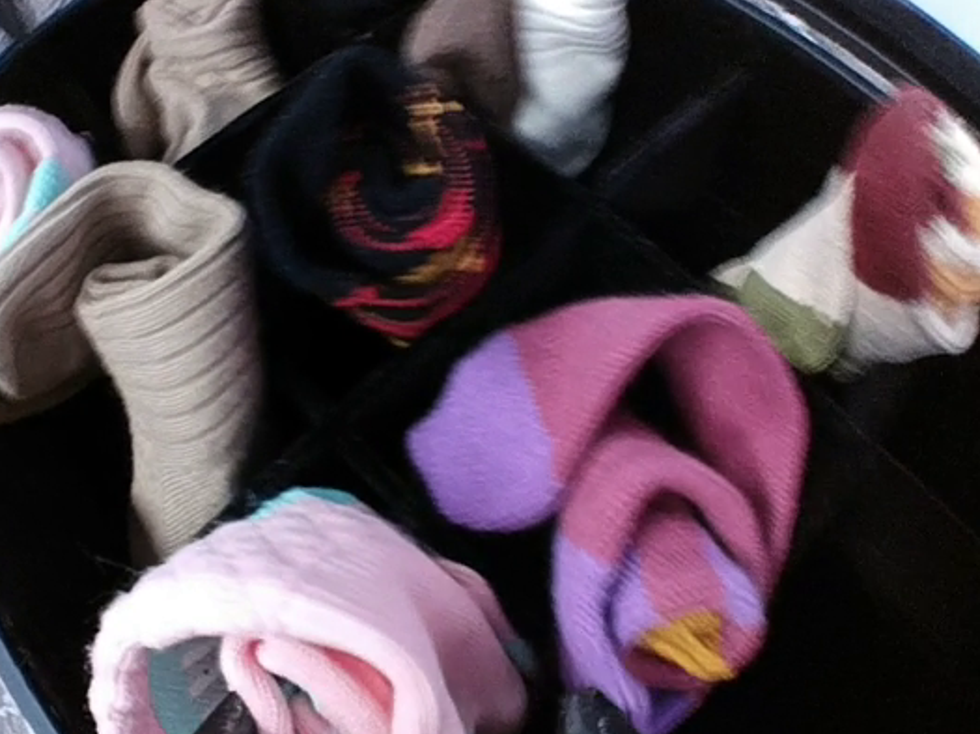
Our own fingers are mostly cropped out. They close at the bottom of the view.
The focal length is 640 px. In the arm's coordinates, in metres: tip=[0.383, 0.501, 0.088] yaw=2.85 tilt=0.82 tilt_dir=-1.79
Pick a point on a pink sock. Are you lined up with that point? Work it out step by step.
Pink sock: pixel (325, 671)
Where the gripper would land if lowered straight down: (415, 725)
Gap right in the picture ≈ -0.009 m
Gap up in the picture ≈ 0.010 m
Picture right, in the arm's axes = (cos(yaw), sin(yaw)) = (cos(2.85), sin(2.85)) = (-0.958, 0.287)
Picture up, in the arm's axes = (-sin(yaw), cos(yaw)) = (-0.287, -0.958)
Move = gap right * picture right + gap up * picture up = -0.009 * (-0.958, 0.287) + 0.010 * (-0.287, -0.958) = (0.006, -0.012) m
Goal = tip + move = (0.383, 0.501) + (0.006, -0.012) = (0.389, 0.489) m
Distance to move = sqrt(0.006^2 + (-0.012)^2) = 0.013 m
Lined up (within 0.02 m)? 0.013 < 0.02, so yes
